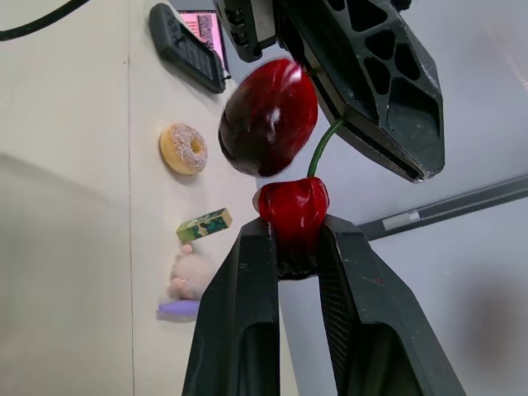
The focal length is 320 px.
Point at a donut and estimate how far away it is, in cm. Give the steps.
Pixel: (184, 148)
Opposite edges: (172, 125), (195, 172)
Span in the image = √((195 − 172)² + (172 − 125)²) = 52 px
Real span ≈ 7.2 cm
Distance = focal length × real span ÷ span in the image = 320 × 7.2 ÷ 52 = 44.3 cm
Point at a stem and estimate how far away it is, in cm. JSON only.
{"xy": [338, 123], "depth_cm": 9.0}
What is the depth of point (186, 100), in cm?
56.8
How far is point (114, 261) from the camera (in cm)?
30.7
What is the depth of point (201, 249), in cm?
44.9
